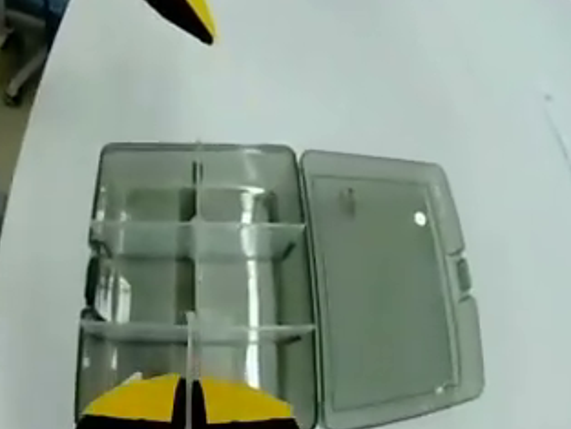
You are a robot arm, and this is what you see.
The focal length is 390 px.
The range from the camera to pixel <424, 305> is 231 millimeters.
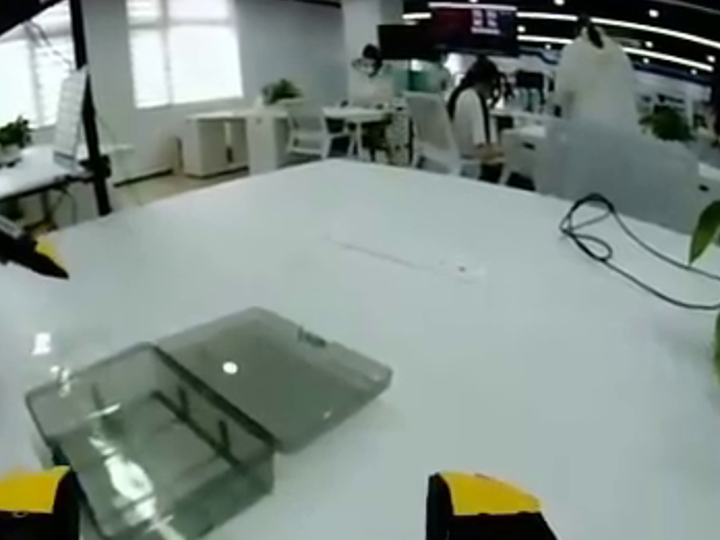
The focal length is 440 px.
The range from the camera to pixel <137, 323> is 432 millimeters.
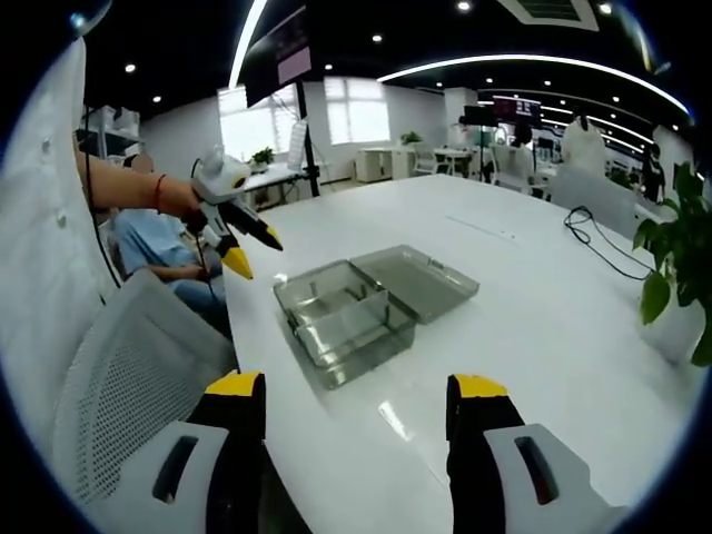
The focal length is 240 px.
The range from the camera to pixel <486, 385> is 115 millimeters.
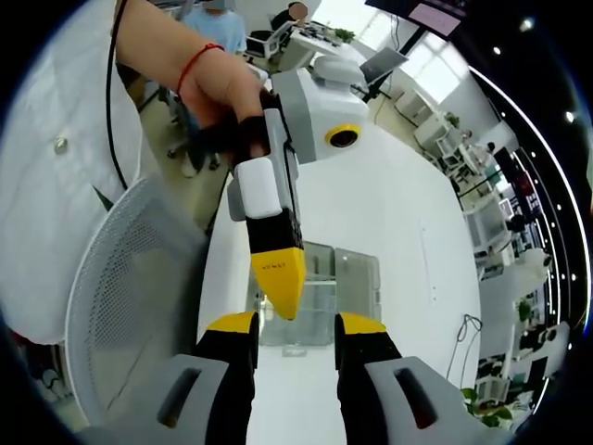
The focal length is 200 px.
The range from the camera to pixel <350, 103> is 111 millimeters.
